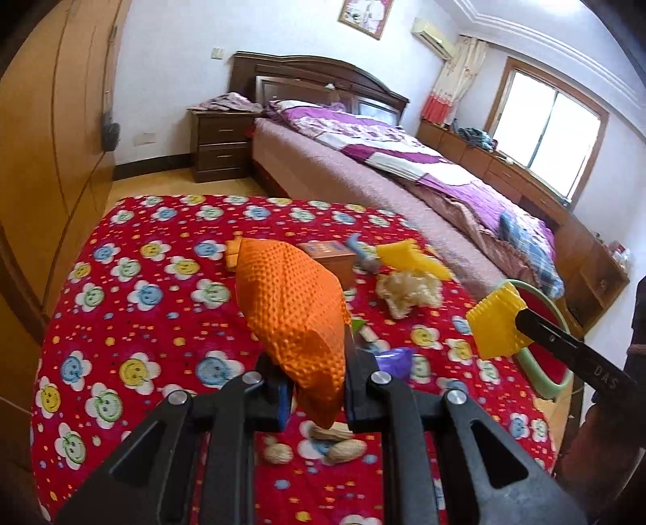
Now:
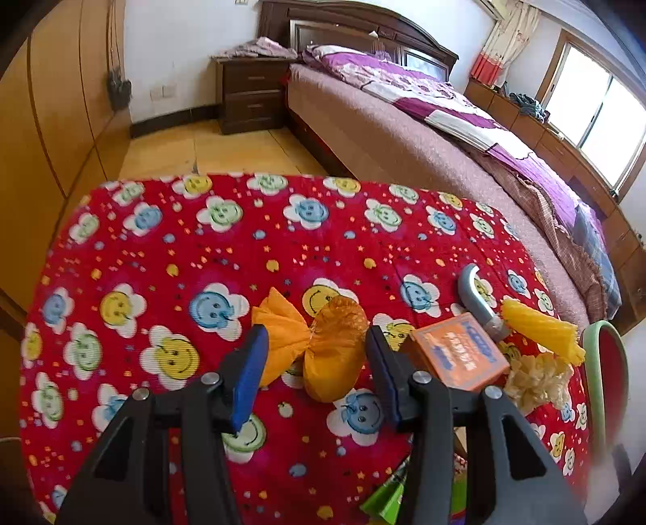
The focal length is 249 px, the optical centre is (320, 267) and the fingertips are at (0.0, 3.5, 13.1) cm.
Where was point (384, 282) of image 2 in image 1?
[297, 241]
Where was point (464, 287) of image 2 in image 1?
[349, 244]
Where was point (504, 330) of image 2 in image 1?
[376, 262]
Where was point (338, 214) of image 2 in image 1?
[275, 214]
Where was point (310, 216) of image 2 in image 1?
[259, 214]
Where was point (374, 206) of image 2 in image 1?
[297, 210]
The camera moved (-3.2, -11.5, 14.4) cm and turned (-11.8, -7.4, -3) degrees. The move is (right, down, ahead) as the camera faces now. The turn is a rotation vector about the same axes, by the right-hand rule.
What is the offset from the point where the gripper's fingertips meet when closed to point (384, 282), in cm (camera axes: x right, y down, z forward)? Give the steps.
Same point in image 1: (297, 241)
Lens distortion: small
Without the rotation = (297, 241) rotated by (11.8, 7.4, 3) degrees = (332, 187)
Shift in y = 187 - 282 = -95 px
Pixels from centre = 187 - 267 = -80 px
Depth = (focal length * move down - pixels from centre * move ahead) / shift = (249 * (-11.5) - (-80) * 14.4) / (-95) = (-2863.5 - (-1152)) / (-95) = -1711.5 / (-95) = 18.0 cm
Right of the camera: about 4.8 cm
Down from the camera: about 1.1 cm
Offset = (right, down, depth) - fingertips = (4.8, 1.1, 18.0) - (0.0, 3.5, 13.1) = (4.8, -2.4, 4.9) cm
Between the fingers? no
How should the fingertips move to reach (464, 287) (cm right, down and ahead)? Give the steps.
Same point in image 1: (349, 244)
Lens distortion: large, but it mostly cancels out here
Without the rotation = (349, 244) rotated by (11.8, 7.4, 3) degrees = (387, 192)
Shift in y = 192 - 287 = -95 px
Pixels from centre = 192 - 267 = -75 px
Depth = (focal length * move down - pixels from centre * move ahead) / shift = (249 * (-11.5) - (-75) * 14.4) / (-95) = (-2863.5 - (-1080)) / (-95) = -1783.5 / (-95) = 18.8 cm
Right of the camera: about 12.5 cm
Down from the camera: about 1.7 cm
Offset = (right, down, depth) - fingertips = (12.5, 1.7, 18.8) - (0.0, 3.5, 13.1) = (12.5, -1.8, 5.7) cm
Between the fingers? no
